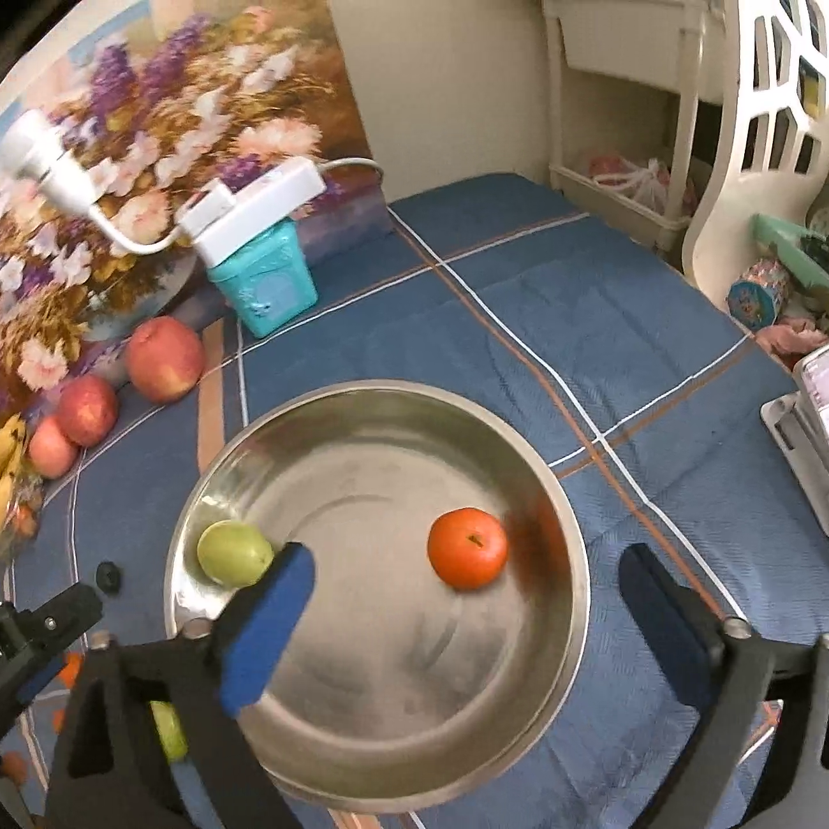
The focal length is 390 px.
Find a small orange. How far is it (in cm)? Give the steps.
Location: (467, 545)
Edges: (467, 507), (467, 590)
Apparent size = 590 - 507 = 83 px
Real size: about 3.9 cm
Depth = focal length * real size / apparent size = 390 * 3.9 / 83 = 18.3 cm
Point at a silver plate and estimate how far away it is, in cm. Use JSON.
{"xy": [407, 689], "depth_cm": 16.5}
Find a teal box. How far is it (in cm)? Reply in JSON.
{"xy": [265, 280], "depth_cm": 27.1}
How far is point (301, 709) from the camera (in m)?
0.16
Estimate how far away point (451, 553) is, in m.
0.17
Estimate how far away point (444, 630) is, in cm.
18.0
